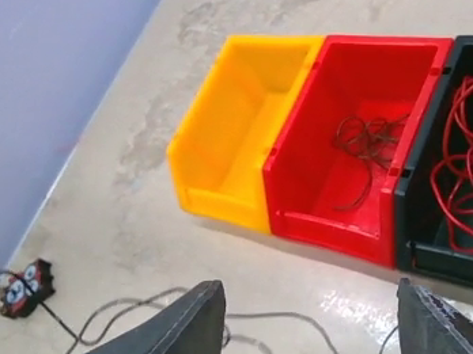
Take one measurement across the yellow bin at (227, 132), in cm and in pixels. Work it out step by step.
Actual span ≈ 17.9 cm
Edges: (210, 215), (262, 37)
Span in pixels = √((262 - 210)² + (215 - 37)²) = 185 px
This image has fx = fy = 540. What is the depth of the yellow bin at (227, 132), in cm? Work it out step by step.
Distance from the camera = focal length · actual span / span in pixels = 540 · 17.9 / 185 = 52.2 cm
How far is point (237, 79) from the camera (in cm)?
54.9
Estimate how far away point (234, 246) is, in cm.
52.4
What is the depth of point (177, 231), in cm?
56.9
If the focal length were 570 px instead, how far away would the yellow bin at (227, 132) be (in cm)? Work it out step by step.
Distance from the camera = focal length · actual span / span in pixels = 570 · 17.9 / 185 = 55.2 cm
